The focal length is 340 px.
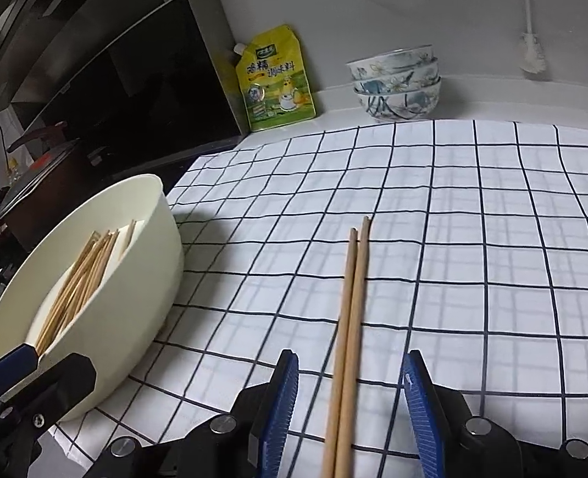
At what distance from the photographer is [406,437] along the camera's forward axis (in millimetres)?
141

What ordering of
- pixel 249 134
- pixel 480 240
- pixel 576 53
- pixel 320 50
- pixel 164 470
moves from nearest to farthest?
pixel 164 470
pixel 480 240
pixel 576 53
pixel 320 50
pixel 249 134

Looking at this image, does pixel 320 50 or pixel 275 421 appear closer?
pixel 275 421

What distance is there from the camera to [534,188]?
0.249 metres

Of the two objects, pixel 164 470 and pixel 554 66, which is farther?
pixel 554 66

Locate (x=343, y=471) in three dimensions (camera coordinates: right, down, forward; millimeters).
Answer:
(20, 113, 136)

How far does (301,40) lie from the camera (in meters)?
0.496

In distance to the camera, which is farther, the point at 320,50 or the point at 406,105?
the point at 320,50

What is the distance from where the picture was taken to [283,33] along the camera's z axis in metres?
0.496

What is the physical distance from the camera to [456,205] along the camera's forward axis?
26.3cm

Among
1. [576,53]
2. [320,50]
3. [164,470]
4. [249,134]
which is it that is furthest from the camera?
[249,134]

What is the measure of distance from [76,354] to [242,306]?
0.501 feet

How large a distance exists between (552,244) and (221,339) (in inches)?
10.13

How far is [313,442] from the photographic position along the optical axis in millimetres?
156

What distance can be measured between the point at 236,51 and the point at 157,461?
614 millimetres

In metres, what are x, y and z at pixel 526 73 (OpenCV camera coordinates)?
(0.328, -0.266, 0.375)

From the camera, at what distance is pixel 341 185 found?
13.39 inches

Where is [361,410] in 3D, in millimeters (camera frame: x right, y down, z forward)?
(34, 92, 162)

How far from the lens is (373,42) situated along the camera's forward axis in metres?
0.456

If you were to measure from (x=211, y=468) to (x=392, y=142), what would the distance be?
0.369 meters

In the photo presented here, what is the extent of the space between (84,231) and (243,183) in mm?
232

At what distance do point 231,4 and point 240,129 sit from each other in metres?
0.241

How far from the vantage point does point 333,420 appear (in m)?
0.161
